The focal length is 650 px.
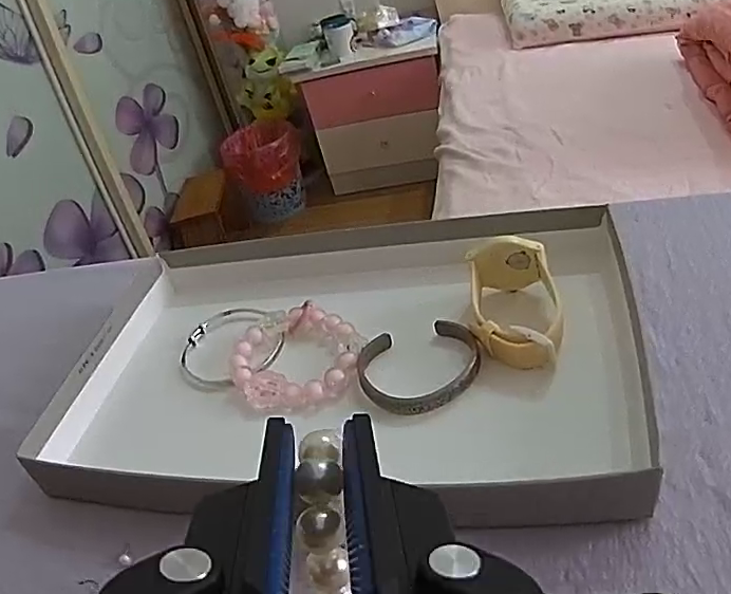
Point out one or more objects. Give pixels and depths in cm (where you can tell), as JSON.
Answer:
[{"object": "thin silver bangle", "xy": [216, 351]}, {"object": "grey open cuff", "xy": [420, 402], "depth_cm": 32.7}, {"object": "shallow grey tray", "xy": [631, 328]}, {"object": "pearl bracelet", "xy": [321, 518]}, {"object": "pink bead bracelet", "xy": [295, 370]}, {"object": "yellow watch", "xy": [514, 307], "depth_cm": 37.9}]

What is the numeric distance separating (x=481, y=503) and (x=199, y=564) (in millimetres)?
199

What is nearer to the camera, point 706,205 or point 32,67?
point 706,205

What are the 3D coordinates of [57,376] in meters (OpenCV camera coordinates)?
(-0.224, 0.060, 0.437)

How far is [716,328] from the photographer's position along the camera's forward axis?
32.3cm

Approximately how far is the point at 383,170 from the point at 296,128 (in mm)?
351

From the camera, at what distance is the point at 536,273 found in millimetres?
373

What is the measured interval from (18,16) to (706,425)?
166.8 centimetres

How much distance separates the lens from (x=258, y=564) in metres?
0.08

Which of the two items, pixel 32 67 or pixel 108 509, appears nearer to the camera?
pixel 108 509

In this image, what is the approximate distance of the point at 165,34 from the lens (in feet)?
6.61

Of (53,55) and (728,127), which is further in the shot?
(53,55)

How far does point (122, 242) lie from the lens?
174.2 cm

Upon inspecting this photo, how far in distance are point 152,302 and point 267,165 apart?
5.355 ft

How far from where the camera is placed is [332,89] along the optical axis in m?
1.97

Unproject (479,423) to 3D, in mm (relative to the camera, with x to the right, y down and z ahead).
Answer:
(56, 62, 315)

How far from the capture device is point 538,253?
360mm

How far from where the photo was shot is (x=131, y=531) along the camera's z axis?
0.31 m
